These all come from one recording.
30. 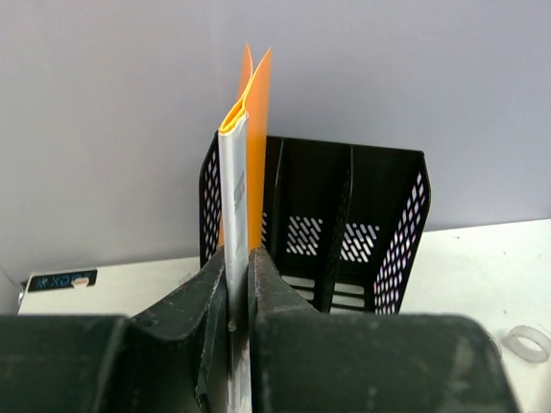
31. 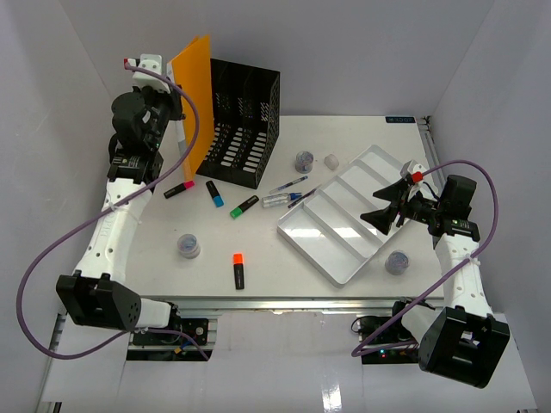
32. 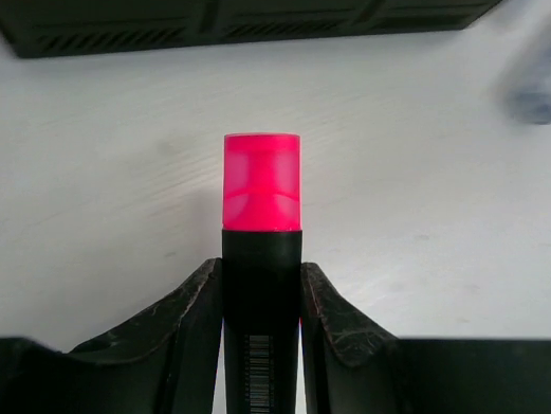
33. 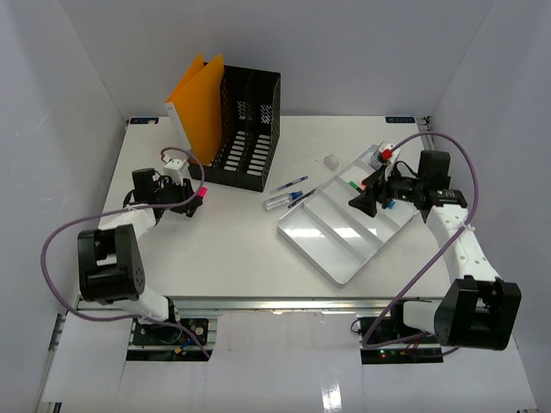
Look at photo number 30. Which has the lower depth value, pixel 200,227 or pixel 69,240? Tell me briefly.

Pixel 200,227, it seems.

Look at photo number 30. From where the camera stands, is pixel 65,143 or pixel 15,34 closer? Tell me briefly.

Pixel 15,34, by the look of it.

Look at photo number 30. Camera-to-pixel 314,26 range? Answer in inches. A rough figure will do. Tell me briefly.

The camera is 17 inches from pixel 314,26.

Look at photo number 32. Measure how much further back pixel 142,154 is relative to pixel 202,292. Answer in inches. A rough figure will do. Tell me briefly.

Something like 3 inches.

